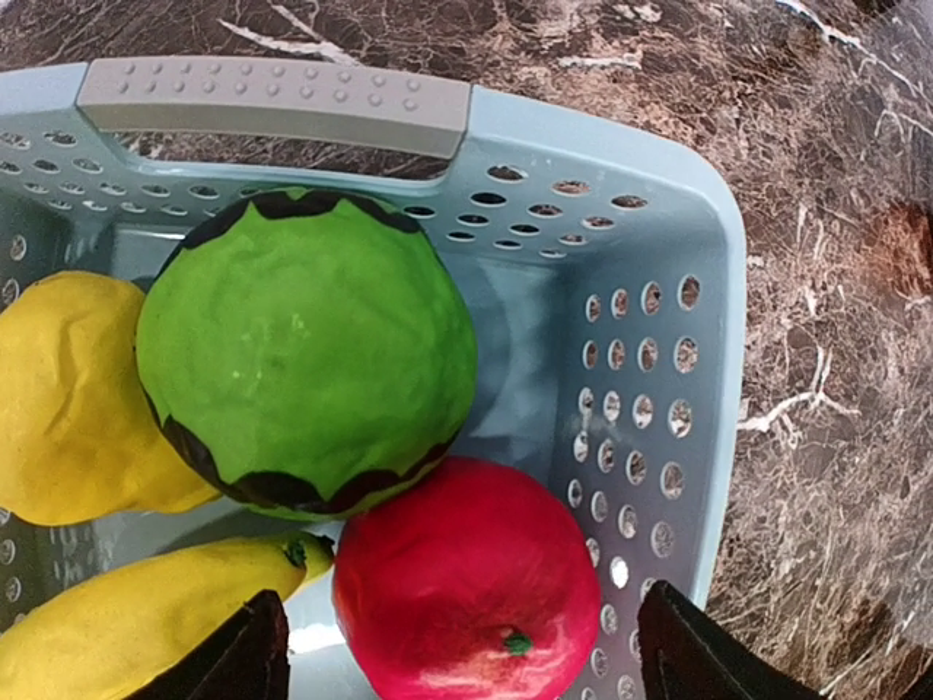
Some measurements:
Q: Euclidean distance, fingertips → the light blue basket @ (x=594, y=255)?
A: Approximately 10.9 cm
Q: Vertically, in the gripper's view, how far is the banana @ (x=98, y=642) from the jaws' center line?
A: 1.1 cm down
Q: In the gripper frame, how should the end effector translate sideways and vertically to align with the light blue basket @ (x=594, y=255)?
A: 4.0 cm right, then 5.4 cm up
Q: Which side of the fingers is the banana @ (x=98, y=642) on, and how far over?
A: 8.7 cm left
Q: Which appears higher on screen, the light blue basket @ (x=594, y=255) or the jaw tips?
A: The light blue basket @ (x=594, y=255)
